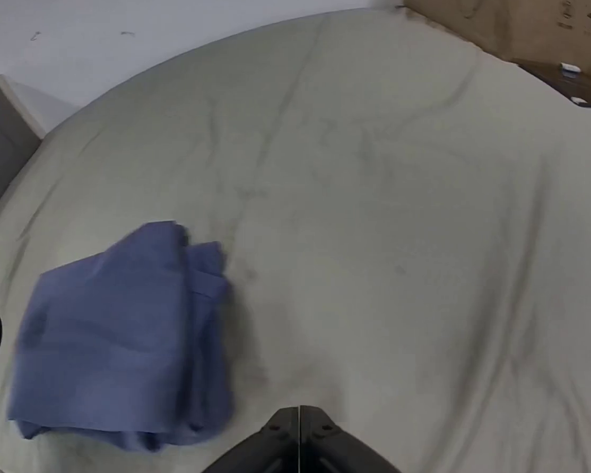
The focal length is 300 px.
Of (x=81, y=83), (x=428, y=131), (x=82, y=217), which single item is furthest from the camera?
(x=81, y=83)

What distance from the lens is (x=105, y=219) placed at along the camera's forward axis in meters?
0.343

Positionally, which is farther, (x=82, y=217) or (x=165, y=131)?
(x=165, y=131)

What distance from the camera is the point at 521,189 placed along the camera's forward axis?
229 millimetres

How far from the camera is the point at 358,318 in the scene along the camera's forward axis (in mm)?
192

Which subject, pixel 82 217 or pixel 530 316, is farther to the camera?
pixel 82 217

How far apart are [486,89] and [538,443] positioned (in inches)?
16.99

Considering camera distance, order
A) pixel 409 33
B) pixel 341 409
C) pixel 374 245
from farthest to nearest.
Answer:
pixel 409 33 → pixel 374 245 → pixel 341 409

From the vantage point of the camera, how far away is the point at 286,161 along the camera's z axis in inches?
12.29

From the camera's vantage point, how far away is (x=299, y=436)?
7.6 centimetres

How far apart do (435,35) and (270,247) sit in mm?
640

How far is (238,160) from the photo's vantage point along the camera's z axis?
1.101ft

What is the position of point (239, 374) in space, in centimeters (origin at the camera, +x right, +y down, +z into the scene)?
(-3.8, 9.2, 18.5)

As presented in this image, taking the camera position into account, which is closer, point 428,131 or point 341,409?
point 341,409

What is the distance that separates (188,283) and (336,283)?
11.1 cm

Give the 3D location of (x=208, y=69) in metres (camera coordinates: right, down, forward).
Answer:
(-0.199, -0.398, 0.632)

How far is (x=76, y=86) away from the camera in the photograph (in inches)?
35.63

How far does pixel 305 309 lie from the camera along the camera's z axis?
8.04 inches

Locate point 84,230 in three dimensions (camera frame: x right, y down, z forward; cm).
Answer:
(-28.4, -1.9, 34.6)

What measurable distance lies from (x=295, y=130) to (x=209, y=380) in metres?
0.285

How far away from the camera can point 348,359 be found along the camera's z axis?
17.6cm

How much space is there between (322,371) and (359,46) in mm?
592

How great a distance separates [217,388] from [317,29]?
2.707ft
